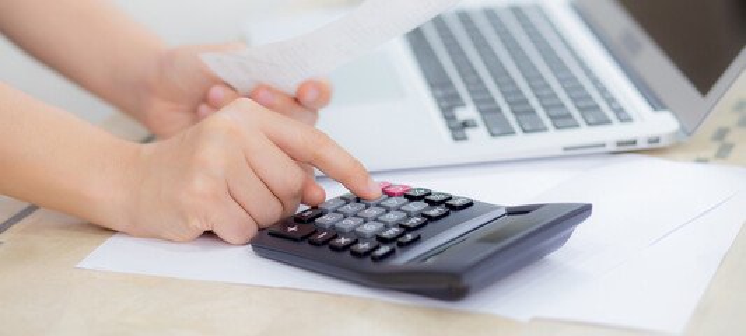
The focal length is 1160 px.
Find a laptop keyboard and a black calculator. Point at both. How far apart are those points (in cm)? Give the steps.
Laptop keyboard: pixel (503, 87), depth ≈ 86.0 cm
Black calculator: pixel (419, 238), depth ≈ 62.6 cm
Offset in the image plane ≈ 12.2 cm
Depth offset = 86.0 - 62.6 = 23.4 cm
Straight-line distance = √(offset in the image plane² + depth offset²) = √(12.2² + 23.4²) = 26.4 cm
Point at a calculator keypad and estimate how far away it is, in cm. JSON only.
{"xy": [371, 220], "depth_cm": 65.5}
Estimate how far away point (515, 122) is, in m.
0.80
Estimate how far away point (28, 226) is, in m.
0.74
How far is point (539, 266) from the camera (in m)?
0.62
